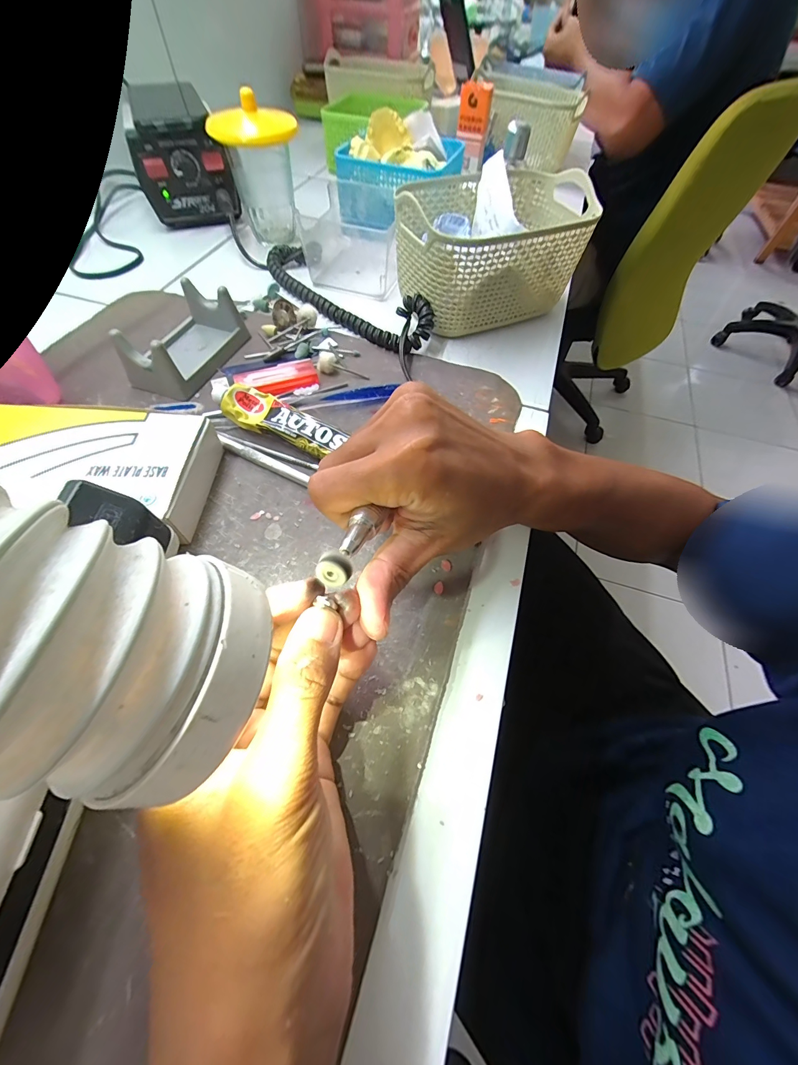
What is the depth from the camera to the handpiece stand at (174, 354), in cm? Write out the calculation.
Opposite edges: (128, 379), (235, 305)
Real size parallel to the image plane ≈ 10.5 cm
Apparent size = √((235 − 128)² + (379 − 305)²) = 130 px
Focal length ≈ 370 px
Distance from the camera = focal length × real size / apparent size = 370 × 10.5 / 130 = 29.9 cm
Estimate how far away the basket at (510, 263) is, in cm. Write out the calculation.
Opposite edges: (395, 216), (600, 216)
Real size parallel to the image plane ≈ 19.3 cm
Apparent size = 600 − 395 = 205 px
Distance from the camera = focal length × real size / apparent size = 370 × 19.3 / 205 = 34.8 cm
